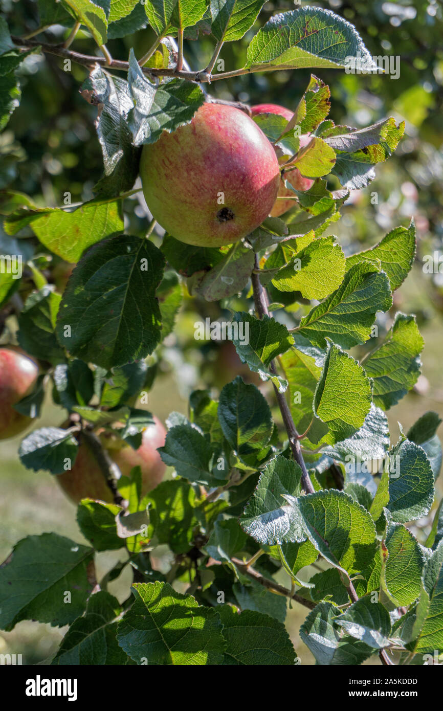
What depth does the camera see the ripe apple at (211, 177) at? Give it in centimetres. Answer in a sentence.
Along the camera's viewing axis, the ripe apple at (211, 177) is 48.7 cm out.

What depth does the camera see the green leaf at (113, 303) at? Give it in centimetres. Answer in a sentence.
Along the camera's viewing axis, the green leaf at (113, 303) is 54.0 cm out.

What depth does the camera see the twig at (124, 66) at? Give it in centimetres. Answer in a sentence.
Along the camera's viewing axis, the twig at (124, 66) is 52.3 cm out.

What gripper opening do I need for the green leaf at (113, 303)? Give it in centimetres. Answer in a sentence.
The estimated width of the green leaf at (113, 303) is 5.4 cm.

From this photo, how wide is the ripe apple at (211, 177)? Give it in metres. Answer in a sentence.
The estimated width of the ripe apple at (211, 177) is 0.070 m.

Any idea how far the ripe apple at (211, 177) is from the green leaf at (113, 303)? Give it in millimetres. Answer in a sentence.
The vector from the ripe apple at (211, 177) to the green leaf at (113, 303) has a length of 98 mm.

